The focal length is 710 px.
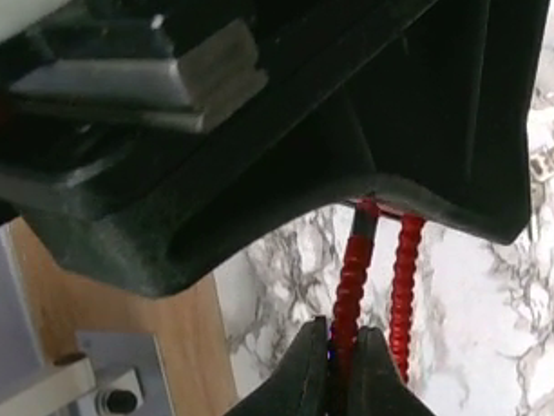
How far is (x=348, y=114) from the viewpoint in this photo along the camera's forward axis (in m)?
0.103

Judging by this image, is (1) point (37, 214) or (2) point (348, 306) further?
(2) point (348, 306)

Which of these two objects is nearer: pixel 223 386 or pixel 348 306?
pixel 348 306

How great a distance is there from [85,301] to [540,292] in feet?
1.370

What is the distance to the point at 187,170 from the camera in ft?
0.247

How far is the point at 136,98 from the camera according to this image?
0.228 feet

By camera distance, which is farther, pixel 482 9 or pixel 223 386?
pixel 223 386

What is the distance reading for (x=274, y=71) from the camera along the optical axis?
0.080 metres

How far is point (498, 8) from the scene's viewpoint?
129 mm

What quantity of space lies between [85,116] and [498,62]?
8.7 centimetres

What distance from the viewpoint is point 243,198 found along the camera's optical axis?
0.284ft

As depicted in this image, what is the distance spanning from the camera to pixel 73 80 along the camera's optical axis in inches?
2.90

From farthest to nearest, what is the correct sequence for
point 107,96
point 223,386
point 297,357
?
point 223,386
point 297,357
point 107,96

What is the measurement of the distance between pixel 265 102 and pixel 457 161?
6.5 cm

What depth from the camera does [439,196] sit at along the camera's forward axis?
5.14 inches

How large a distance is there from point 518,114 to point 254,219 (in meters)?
0.079

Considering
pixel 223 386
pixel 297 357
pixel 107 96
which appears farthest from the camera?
pixel 223 386

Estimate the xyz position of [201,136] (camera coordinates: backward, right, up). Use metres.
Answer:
(-0.075, -0.007, 0.007)

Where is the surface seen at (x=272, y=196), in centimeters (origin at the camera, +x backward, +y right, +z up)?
(-9.0, 0.0, 0.1)

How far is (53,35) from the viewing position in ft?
0.236

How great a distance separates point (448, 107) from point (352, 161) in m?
0.035

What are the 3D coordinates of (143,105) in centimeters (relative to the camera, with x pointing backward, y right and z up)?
(-7.0, -1.2, 1.0)

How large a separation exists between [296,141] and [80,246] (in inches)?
1.21
